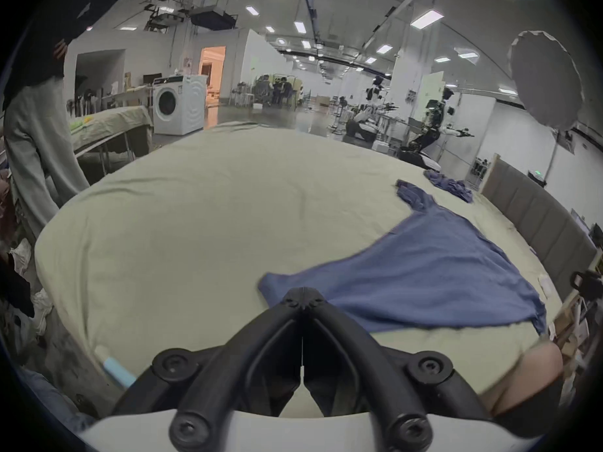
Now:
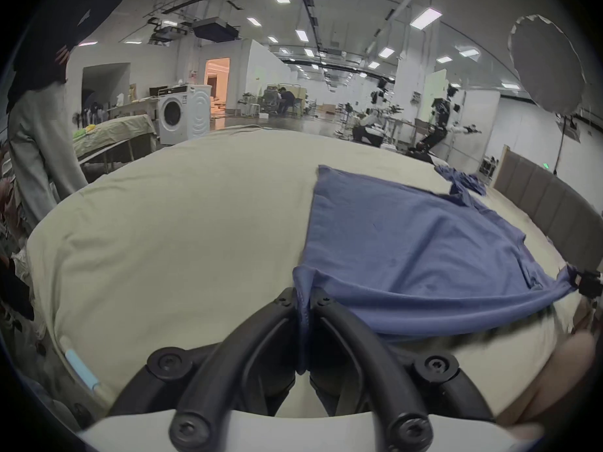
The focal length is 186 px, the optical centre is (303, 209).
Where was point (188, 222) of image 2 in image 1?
[206, 231]
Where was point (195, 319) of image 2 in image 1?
[228, 317]
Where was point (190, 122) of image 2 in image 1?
[185, 112]
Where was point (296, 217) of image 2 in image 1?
[300, 227]
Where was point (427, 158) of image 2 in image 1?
[419, 160]
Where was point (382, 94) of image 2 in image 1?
[377, 91]
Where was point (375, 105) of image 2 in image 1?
[370, 101]
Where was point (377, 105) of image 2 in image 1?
[372, 102]
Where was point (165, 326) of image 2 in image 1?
[202, 326]
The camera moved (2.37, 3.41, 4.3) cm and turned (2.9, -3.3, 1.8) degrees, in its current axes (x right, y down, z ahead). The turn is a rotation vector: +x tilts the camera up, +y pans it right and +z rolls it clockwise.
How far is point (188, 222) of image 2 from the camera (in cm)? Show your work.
Same point in image 1: (206, 231)
Lens distortion: too large to triangulate
Depth by eye ~ 22.5 cm
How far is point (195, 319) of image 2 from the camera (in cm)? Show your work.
Same point in image 1: (228, 317)
Lens distortion: too large to triangulate
Depth by eye ~ 12.2 cm
